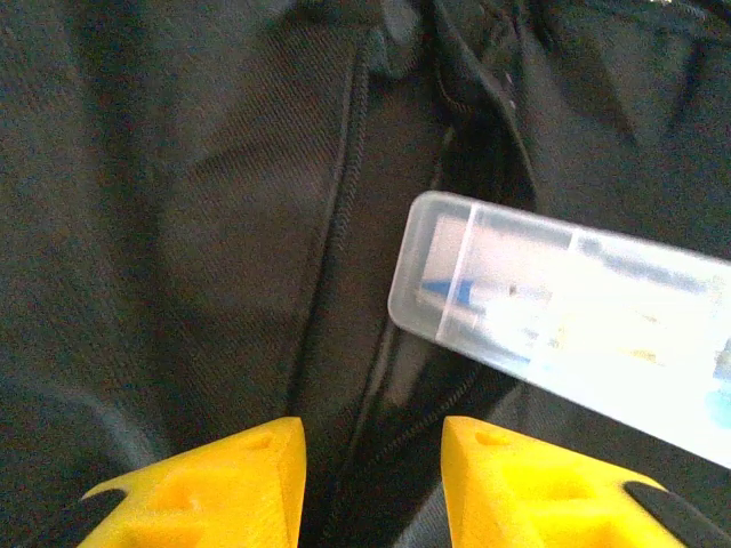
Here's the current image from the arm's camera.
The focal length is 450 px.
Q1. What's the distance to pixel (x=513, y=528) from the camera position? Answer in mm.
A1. Roughly 55 mm from the viewpoint.

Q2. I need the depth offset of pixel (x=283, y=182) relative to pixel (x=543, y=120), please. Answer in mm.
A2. Depth difference is -42 mm.

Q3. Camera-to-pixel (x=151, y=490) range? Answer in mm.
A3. 64 mm from the camera.

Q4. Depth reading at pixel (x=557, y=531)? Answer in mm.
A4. Roughly 59 mm from the viewpoint.

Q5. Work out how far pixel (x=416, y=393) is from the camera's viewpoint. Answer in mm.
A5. 136 mm.

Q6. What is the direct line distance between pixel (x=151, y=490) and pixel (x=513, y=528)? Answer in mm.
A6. approx 50 mm

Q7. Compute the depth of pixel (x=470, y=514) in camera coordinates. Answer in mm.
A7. It's 70 mm away.

